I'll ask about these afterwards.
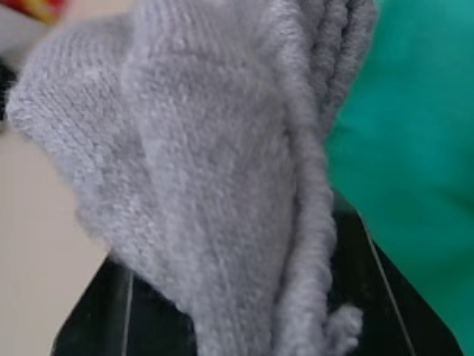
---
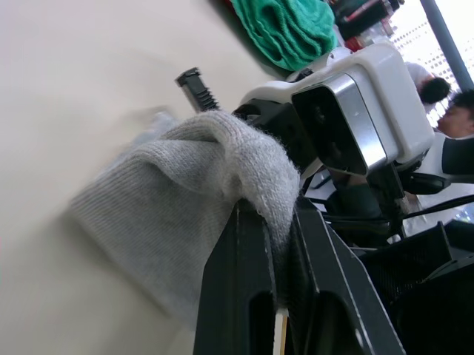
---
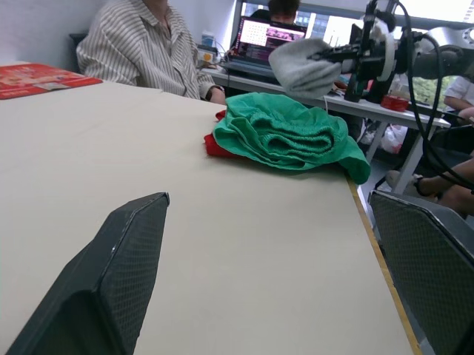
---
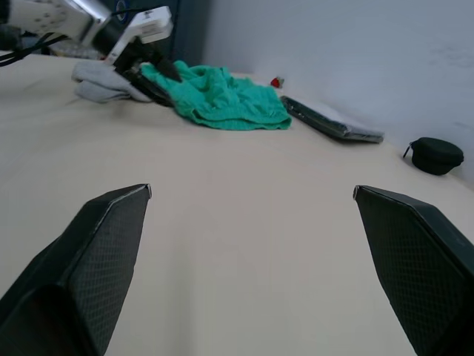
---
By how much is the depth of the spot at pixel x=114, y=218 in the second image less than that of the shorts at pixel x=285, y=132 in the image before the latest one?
0.338 m
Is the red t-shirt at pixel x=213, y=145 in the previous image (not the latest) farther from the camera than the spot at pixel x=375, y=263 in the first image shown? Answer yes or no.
yes
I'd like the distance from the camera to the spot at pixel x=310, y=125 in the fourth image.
0.667 m
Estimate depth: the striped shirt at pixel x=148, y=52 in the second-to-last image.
0.995 m
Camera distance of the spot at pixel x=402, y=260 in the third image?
0.081 m
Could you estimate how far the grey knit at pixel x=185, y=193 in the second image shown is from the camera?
0.100 m
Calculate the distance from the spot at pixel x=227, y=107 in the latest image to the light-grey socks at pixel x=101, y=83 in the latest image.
0.240 m
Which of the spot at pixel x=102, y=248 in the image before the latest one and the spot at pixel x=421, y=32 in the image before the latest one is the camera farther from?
the spot at pixel x=421, y=32 in the image before the latest one
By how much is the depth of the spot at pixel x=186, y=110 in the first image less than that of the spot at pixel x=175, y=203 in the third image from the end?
0.040 m
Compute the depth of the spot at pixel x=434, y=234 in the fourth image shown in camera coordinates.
0.063 m
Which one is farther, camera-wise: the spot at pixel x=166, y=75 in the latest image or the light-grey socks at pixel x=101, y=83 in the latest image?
the light-grey socks at pixel x=101, y=83 in the latest image
